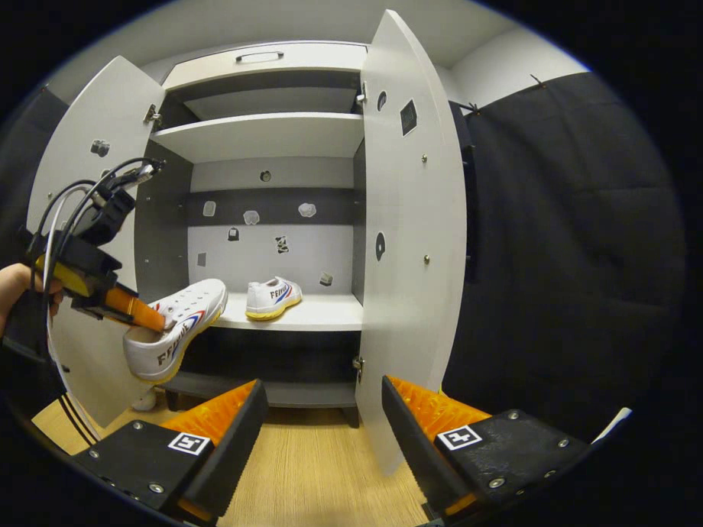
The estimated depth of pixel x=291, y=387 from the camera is 45.8 cm.
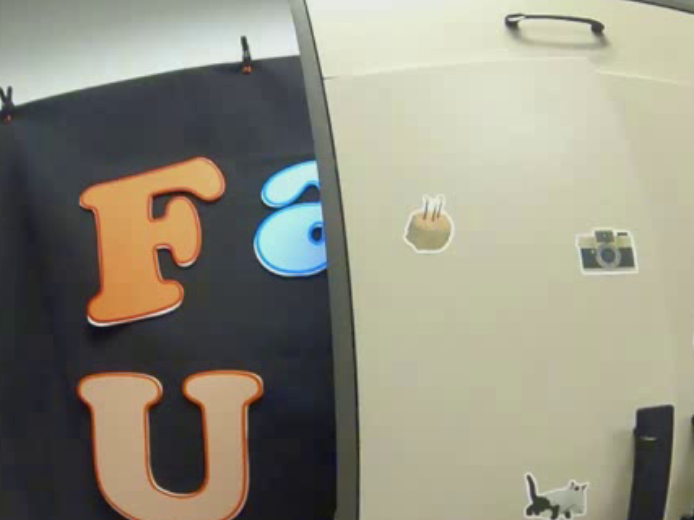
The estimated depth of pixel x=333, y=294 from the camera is 41.4 cm.
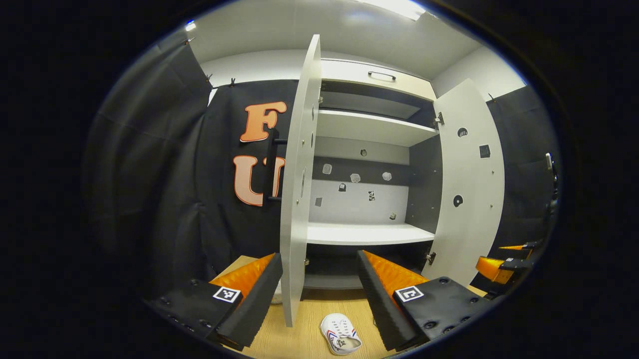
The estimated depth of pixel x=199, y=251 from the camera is 64.6 cm.
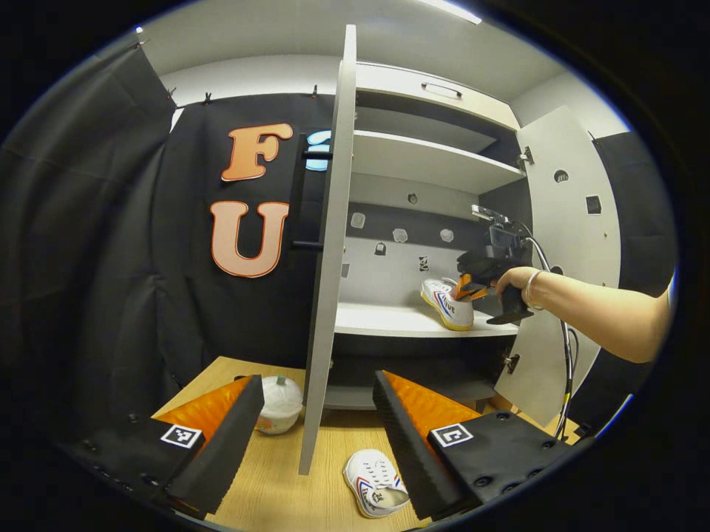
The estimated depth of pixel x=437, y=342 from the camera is 72.1 cm.
